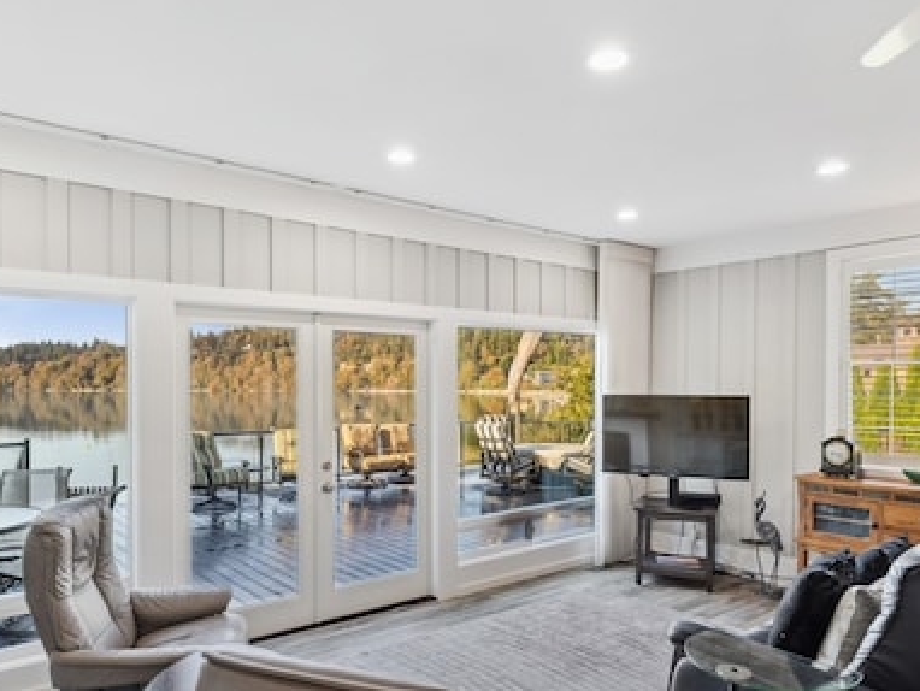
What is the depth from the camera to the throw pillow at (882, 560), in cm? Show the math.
Edges: (852, 583), (911, 545)
Physical size across the line of sight ≈ 27.1 cm
Apparent size = √((911 - 852)² + (583 - 545)²) = 70 px
Focal length ≈ 690 px
Distance = focal length × physical size / apparent size = 690 × 27.1 / 70 = 267.1 cm
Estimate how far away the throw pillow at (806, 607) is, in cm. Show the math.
Edges: (824, 568), (788, 652)
Physical size across the line of sight ≈ 32.6 cm
Apparent size = √((824 - 788)² + (652 - 568)²) = 91 px
Distance = focal length × physical size / apparent size = 690 × 32.6 / 91 = 247.2 cm
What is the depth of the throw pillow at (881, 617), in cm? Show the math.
Edges: (893, 565), (860, 669)
Physical size across the line of sight ≈ 35.2 cm
Apparent size = √((893 - 860)² + (669 - 565)²) = 109 px
Distance = focal length × physical size / apparent size = 690 × 35.2 / 109 = 222.8 cm
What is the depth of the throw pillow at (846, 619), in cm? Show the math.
Edges: (881, 579), (830, 669)
Physical size across the line of sight ≈ 35.3 cm
Apparent size = √((881 - 830)² + (669 - 579)²) = 103 px
Distance = focal length × physical size / apparent size = 690 × 35.3 / 103 = 236.5 cm
